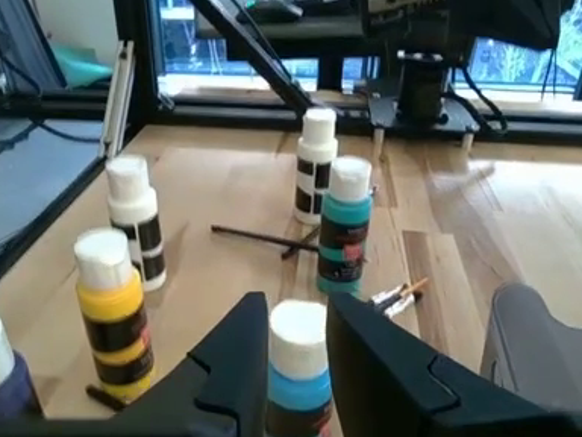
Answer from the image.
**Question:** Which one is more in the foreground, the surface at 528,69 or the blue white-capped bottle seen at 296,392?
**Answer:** blue white-capped bottle seen at 296,392

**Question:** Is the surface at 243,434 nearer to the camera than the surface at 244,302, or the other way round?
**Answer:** surface at 243,434

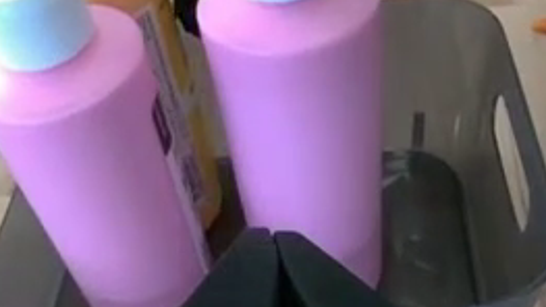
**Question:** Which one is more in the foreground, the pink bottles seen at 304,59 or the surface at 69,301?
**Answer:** pink bottles seen at 304,59

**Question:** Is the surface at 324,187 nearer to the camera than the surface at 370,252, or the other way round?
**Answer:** surface at 324,187

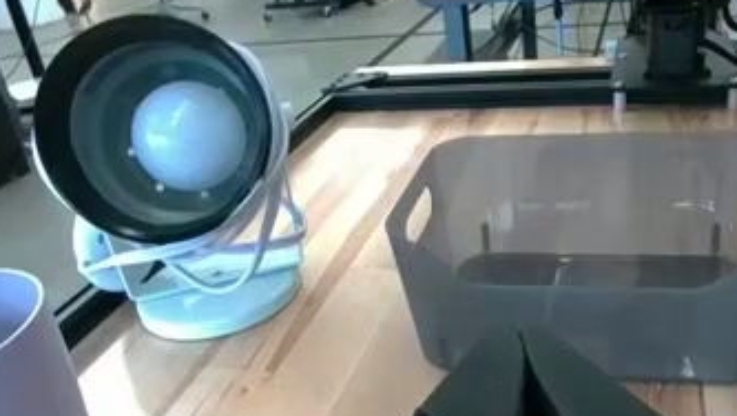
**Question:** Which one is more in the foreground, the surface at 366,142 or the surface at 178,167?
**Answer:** surface at 178,167

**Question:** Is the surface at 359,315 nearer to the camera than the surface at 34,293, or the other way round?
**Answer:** surface at 34,293

